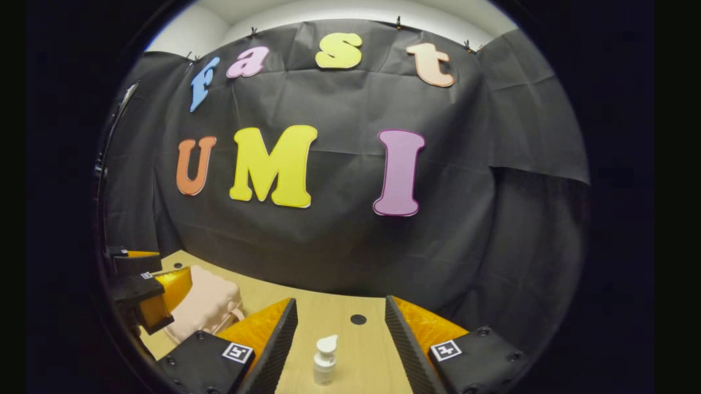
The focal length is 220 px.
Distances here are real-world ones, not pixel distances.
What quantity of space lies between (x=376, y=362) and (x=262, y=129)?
3.162ft

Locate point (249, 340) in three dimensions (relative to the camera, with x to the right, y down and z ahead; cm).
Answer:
(-5.1, 8.1, 7.6)

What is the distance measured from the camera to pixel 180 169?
32.14 inches

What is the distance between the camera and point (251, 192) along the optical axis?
2.499 ft

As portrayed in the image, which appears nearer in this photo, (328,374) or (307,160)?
(328,374)

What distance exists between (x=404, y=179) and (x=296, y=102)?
0.509m

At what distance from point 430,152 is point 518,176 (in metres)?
0.414

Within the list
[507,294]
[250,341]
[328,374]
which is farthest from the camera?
[507,294]

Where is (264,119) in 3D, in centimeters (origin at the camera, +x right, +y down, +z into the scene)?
(-32.1, -35.2, 74.0)

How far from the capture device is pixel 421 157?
0.720 meters

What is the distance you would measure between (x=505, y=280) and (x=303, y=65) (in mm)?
1288

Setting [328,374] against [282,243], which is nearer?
[328,374]

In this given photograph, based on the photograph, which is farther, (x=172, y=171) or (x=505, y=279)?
(x=172, y=171)

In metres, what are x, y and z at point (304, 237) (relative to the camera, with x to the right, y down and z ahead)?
(-0.166, 0.164, 0.748)

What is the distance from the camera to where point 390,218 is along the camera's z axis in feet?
2.442

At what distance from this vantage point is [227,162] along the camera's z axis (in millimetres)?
782

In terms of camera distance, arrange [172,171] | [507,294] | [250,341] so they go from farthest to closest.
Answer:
[172,171] > [507,294] > [250,341]

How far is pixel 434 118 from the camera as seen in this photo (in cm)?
70.5

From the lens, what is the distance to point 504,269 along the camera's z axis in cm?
67.5

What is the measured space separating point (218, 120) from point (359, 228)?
822 millimetres

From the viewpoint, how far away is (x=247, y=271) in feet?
2.627

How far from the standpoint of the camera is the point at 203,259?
2.781ft

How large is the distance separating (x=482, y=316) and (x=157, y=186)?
1831 mm
